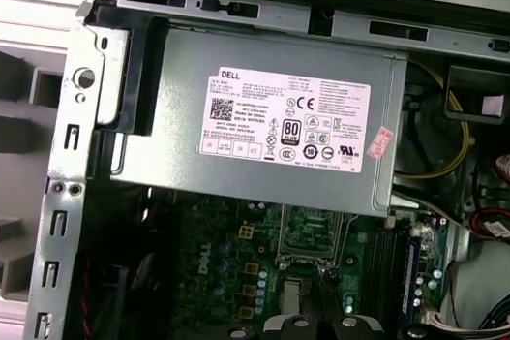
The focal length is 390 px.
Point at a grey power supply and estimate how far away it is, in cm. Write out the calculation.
Position in the image: (267, 118)
Endpoints: (157, 102), (397, 135)
Size in pixels = sqrt((397 - 157)**2 + (135 - 102)**2) = 242 px
Real size ~ 11.6 cm
Distance from the camera = focal length * real size / size in pixels = 390 * 11.6 / 242 = 18.7 cm
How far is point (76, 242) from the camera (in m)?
0.168
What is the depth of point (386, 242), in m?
0.319
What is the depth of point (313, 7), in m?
0.175
